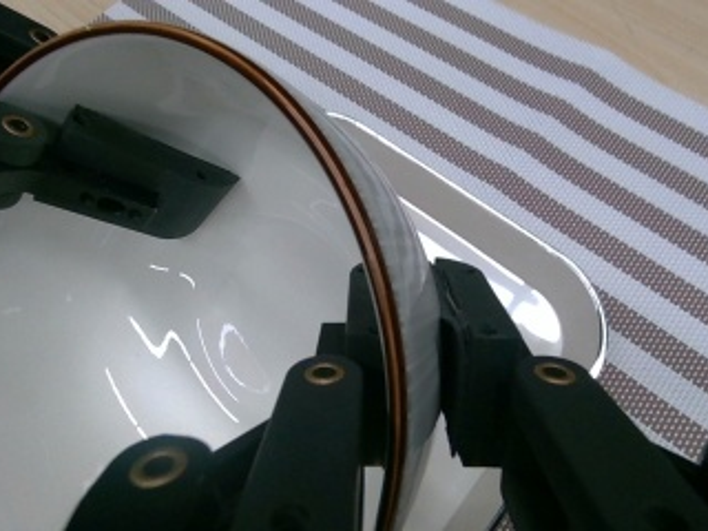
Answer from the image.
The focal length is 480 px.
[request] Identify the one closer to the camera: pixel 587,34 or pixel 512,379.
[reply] pixel 512,379
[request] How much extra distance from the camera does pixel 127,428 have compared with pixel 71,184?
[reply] about 62 mm
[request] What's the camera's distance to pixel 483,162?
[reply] about 204 mm
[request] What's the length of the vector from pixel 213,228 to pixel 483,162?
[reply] about 116 mm
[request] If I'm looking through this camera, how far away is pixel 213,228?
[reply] about 153 mm
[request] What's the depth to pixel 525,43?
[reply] about 229 mm
